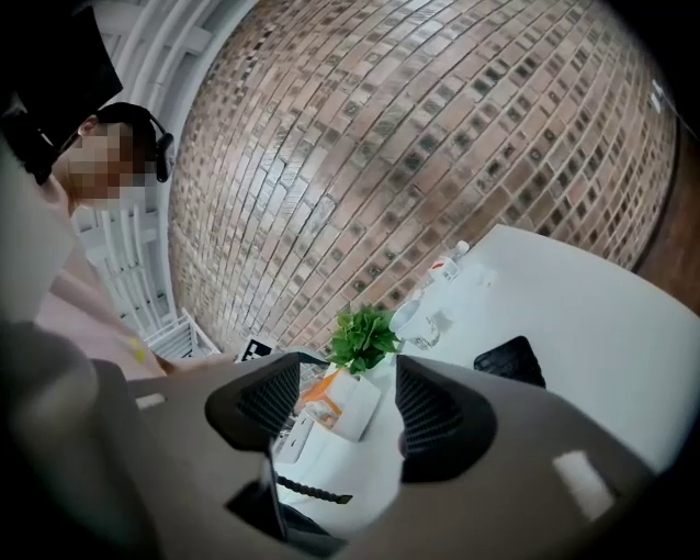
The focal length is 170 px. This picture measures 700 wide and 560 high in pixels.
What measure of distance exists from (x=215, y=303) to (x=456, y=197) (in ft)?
4.728

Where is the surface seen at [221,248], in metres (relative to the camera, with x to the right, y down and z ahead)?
(-0.677, -0.162, 0.736)

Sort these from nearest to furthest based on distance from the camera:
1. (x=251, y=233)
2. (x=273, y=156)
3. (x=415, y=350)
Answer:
1. (x=415, y=350)
2. (x=273, y=156)
3. (x=251, y=233)

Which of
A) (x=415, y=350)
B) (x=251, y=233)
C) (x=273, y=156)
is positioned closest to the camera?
(x=415, y=350)

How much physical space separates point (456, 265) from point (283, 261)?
1.933 ft

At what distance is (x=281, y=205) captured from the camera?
53.1 centimetres

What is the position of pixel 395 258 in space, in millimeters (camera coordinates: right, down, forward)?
(136, -64, 481)

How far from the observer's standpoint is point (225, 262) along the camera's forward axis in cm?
76.5

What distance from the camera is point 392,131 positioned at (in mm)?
341

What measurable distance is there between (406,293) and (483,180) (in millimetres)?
393

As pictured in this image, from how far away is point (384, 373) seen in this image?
343 millimetres

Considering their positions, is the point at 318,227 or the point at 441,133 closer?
the point at 441,133

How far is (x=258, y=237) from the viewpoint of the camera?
620mm

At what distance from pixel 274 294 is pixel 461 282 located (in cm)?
70.8

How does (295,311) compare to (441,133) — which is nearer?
(441,133)

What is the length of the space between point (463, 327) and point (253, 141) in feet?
2.768

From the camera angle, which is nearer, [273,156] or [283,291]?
[273,156]

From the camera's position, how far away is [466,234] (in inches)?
15.29

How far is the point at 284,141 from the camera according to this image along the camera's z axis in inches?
16.98

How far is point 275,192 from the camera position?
517 millimetres

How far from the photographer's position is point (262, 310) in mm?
797

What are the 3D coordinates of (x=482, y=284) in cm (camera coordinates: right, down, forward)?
(25.5, 1.0, 27.0)

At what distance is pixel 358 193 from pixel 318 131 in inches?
9.34
